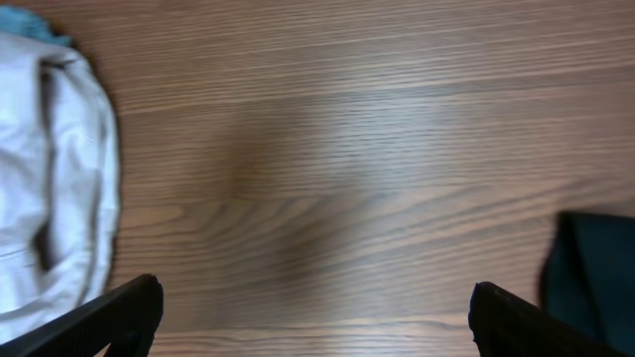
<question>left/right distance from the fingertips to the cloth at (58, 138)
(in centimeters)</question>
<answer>Left by 20.9 cm.</answer>
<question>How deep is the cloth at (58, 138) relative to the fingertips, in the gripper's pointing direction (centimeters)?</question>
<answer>17.3 cm.</answer>
